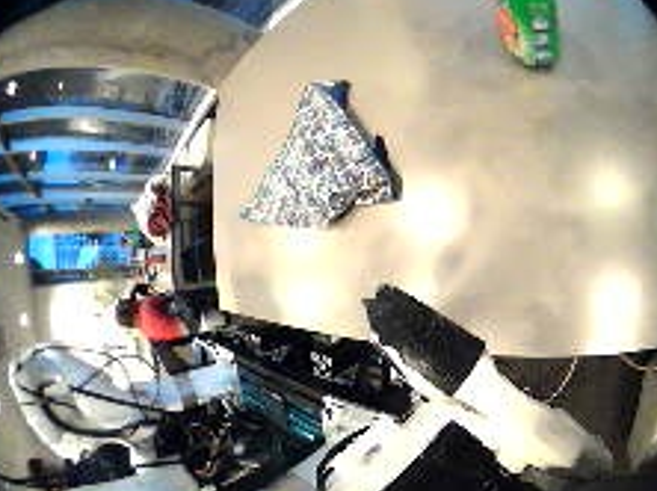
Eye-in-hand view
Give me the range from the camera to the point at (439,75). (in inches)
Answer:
About 10.2 in.
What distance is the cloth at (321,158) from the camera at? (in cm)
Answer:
About 35.2 cm.
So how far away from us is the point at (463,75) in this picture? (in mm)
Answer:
About 237 mm.
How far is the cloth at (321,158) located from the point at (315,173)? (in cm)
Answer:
About 2.6 cm.
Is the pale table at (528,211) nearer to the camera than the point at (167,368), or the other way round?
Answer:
The pale table at (528,211).
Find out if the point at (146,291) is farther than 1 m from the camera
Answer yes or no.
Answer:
Yes.
